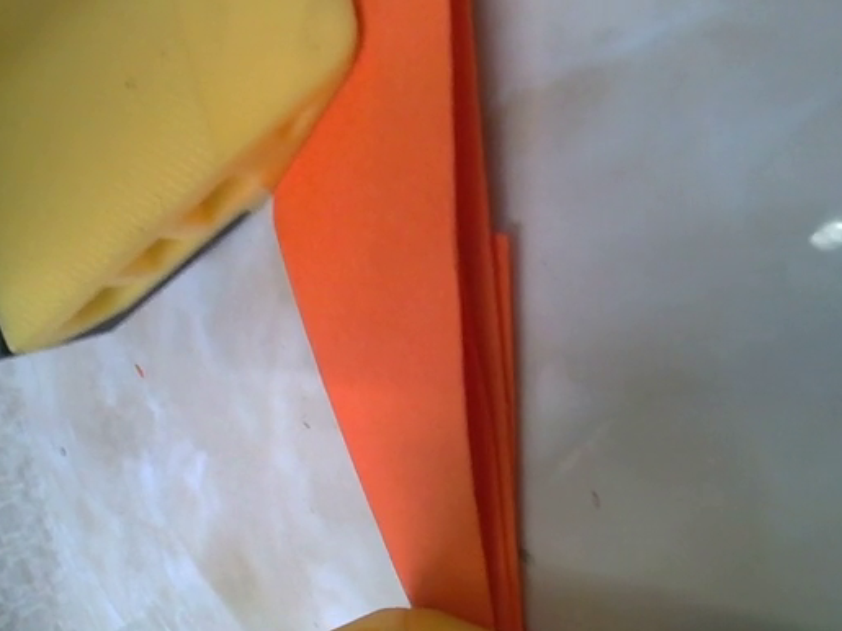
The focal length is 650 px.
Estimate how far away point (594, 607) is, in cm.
7.3
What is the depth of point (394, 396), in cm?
8.2
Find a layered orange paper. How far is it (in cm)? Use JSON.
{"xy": [396, 260], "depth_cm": 7.5}
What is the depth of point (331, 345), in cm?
8.7
